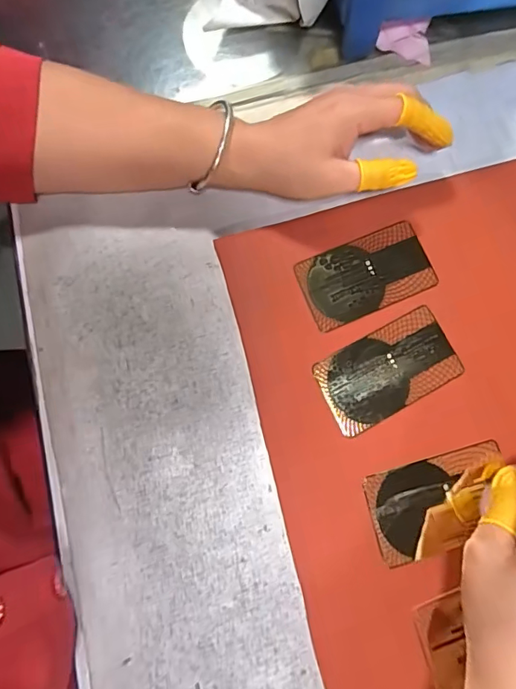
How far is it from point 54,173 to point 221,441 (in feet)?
0.651

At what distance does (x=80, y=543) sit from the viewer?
30.2cm

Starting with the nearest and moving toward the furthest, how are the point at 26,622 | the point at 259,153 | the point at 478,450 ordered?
the point at 26,622 < the point at 259,153 < the point at 478,450

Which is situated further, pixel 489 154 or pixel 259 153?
pixel 489 154

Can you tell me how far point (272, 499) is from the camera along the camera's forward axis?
30.1cm

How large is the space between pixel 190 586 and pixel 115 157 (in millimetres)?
252

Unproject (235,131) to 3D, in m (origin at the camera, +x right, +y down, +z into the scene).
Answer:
(-0.014, -0.131, 0.269)

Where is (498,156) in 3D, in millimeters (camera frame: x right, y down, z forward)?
(176, -138, 309)

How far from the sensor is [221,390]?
12.06 inches

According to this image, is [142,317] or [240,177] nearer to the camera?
[240,177]

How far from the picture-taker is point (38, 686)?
9.56 inches

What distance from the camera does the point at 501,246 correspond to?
0.302 meters

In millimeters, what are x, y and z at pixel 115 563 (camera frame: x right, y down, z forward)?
(-77, 116, 300)

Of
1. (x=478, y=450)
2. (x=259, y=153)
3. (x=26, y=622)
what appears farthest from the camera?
(x=478, y=450)

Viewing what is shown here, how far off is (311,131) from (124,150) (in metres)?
0.113

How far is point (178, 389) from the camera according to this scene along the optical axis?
1.004ft

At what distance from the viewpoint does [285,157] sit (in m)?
0.259

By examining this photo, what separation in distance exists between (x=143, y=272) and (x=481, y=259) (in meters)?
0.226

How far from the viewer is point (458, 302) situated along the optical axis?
298mm

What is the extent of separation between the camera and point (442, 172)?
1.008 ft

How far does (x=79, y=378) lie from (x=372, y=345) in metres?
0.182

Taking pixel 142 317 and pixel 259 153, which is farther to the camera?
pixel 142 317

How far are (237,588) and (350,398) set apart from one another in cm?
12.2
